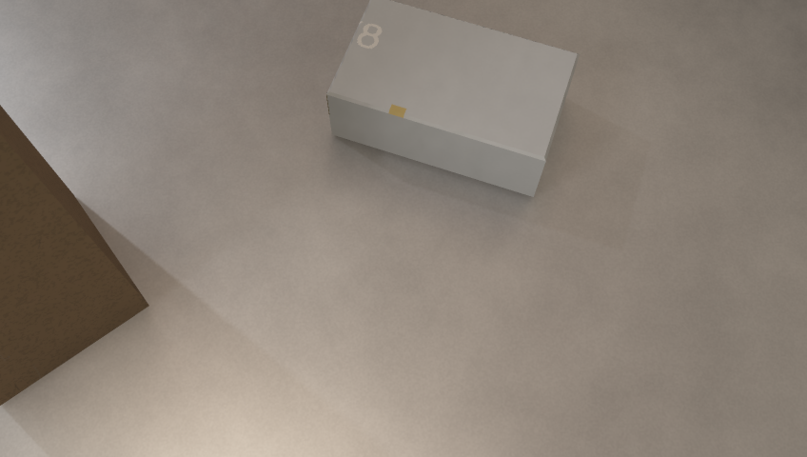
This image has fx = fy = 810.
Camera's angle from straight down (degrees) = 24
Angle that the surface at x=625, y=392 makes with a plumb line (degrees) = 90
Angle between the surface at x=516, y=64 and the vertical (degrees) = 90
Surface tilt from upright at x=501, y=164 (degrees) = 0
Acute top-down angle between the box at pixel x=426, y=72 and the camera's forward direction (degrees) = 72
